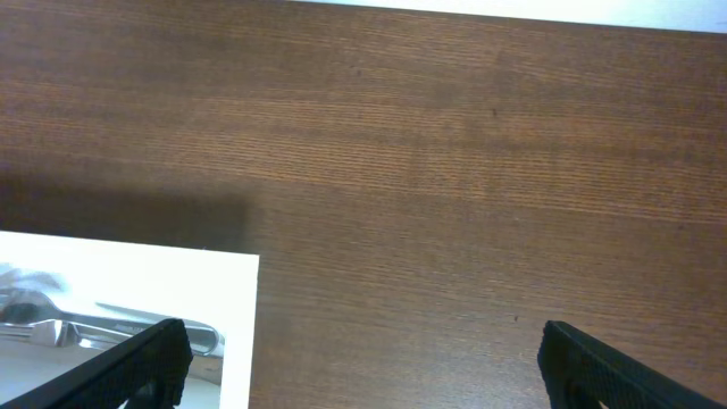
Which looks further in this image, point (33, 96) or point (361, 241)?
point (33, 96)

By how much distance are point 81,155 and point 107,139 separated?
1.02 inches

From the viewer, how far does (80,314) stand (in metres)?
0.286

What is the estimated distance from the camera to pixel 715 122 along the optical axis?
279 mm

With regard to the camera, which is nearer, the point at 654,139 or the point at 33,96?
the point at 654,139

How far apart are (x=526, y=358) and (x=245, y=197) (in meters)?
0.247

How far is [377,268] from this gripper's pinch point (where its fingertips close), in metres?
0.190

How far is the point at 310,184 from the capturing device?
0.293 metres

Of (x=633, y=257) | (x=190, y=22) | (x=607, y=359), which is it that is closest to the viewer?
(x=607, y=359)

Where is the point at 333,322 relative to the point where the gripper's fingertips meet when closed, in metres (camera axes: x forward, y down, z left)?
(0.187, 0.056, 0.020)

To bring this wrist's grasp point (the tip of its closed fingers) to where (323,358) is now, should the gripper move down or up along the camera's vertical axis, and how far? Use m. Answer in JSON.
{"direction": "down", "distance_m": 0.084}

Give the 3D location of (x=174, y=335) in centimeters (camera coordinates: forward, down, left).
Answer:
(8.9, 3.2, 4.5)

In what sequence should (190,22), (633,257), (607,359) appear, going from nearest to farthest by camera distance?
1. (607,359)
2. (633,257)
3. (190,22)

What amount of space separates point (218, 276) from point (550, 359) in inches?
8.13

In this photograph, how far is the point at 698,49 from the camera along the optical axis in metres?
0.285

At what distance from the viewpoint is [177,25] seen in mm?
310

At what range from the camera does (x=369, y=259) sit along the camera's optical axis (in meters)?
0.285

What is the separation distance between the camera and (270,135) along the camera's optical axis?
0.298m

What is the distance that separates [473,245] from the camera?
0.924 ft

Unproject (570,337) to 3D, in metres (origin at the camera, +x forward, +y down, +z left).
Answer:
(0.081, 0.030, -0.047)

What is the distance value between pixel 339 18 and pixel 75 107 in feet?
0.772

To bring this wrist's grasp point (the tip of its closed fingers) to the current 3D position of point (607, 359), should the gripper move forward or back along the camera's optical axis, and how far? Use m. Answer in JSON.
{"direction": "back", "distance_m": 0.024}

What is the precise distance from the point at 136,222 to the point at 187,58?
0.466 ft

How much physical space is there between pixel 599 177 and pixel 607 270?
2.78 inches

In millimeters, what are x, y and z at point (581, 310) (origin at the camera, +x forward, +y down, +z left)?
(273, 80, -165)

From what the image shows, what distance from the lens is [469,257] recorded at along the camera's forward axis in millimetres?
281

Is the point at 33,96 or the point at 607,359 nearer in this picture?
the point at 607,359
